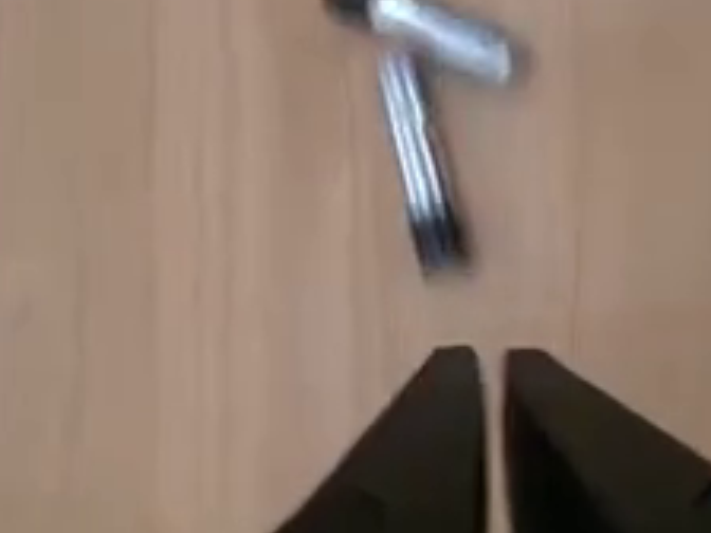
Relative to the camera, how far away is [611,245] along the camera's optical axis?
19.8cm

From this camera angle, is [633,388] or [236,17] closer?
[633,388]

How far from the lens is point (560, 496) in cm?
8.2

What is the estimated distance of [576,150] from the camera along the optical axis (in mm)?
200

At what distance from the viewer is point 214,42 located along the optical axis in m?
0.227

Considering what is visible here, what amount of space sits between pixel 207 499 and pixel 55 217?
2.90 inches

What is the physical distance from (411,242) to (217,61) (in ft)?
0.197

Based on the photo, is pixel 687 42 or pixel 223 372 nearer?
pixel 687 42

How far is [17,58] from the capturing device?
24.4 centimetres

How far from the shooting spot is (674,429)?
0.194m

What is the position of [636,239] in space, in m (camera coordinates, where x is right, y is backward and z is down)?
(0.054, -0.197, -0.005)

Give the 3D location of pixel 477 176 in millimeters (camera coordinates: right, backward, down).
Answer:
(25, -207, -18)

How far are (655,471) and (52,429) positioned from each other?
0.620 feet

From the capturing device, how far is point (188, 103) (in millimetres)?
229

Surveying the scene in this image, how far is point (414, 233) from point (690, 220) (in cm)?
5.4

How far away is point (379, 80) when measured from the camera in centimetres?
21.4

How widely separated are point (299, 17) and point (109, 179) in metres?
0.057

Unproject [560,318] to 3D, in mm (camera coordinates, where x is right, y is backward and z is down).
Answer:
(40, -202, 10)

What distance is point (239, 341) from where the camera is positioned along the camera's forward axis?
0.738ft

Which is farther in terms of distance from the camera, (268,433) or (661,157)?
(268,433)

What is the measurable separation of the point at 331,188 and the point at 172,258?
40 millimetres
